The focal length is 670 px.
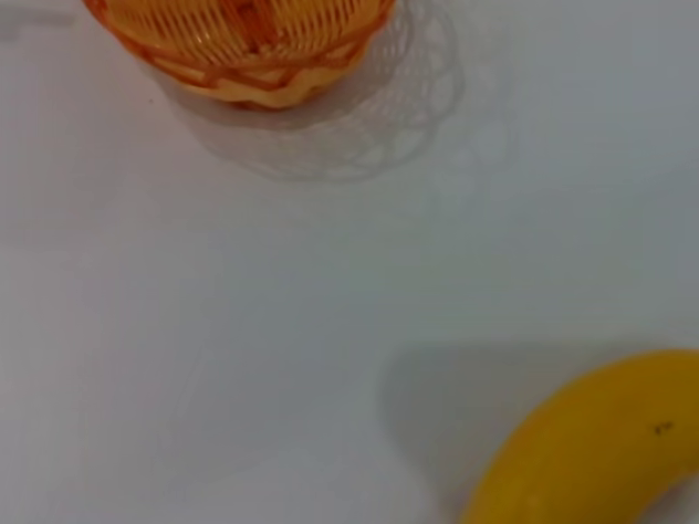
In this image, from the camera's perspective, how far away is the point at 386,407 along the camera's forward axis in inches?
8.07

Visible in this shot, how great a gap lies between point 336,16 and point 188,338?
14.5 centimetres

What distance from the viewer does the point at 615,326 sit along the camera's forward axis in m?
0.217

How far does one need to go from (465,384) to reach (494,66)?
0.442 ft

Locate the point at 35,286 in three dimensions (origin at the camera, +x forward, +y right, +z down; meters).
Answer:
(0.226, -0.104, 0.008)

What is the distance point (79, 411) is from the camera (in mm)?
206

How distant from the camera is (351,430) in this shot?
0.202 metres

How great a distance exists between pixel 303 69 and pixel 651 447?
153 mm

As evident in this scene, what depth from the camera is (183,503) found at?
0.632 ft

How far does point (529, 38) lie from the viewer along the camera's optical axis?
278mm

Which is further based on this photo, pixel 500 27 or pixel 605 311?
pixel 500 27

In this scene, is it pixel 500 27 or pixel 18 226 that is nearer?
pixel 18 226

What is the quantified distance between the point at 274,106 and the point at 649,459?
0.167 meters

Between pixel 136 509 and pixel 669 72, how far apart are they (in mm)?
250

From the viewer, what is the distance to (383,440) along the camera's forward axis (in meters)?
0.200

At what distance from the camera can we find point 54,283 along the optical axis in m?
0.227

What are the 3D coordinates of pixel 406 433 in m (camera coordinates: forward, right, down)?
(0.201, 0.017, 0.052)

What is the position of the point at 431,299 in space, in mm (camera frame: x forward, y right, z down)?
(222, 27, 12)

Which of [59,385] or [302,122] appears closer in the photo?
[59,385]

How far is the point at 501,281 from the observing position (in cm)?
22.5

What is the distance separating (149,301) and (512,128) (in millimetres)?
147
